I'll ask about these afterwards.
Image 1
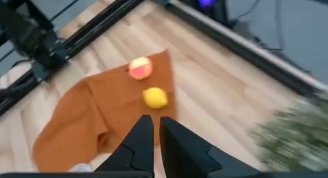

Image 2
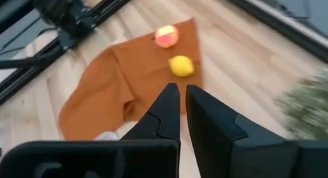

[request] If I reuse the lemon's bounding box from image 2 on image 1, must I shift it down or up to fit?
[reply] down
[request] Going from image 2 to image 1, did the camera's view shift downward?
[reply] no
